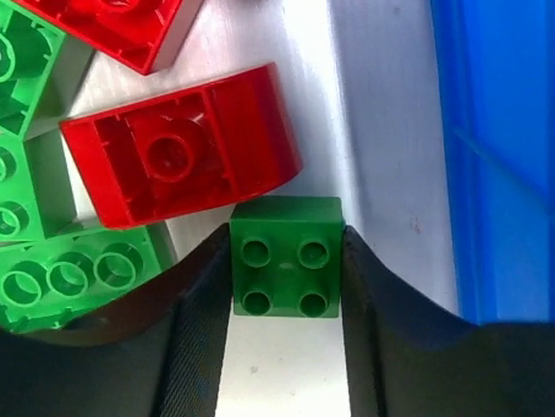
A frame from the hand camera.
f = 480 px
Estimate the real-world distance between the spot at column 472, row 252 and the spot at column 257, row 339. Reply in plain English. Somewhere around 3.2 inches.
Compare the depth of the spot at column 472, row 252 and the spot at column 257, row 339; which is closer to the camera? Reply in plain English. The spot at column 472, row 252, it seems.
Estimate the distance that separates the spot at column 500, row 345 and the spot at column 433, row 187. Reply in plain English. Best guess: 4.6 inches.
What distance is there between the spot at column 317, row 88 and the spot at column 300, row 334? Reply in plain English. The distance is about 3.3 inches.
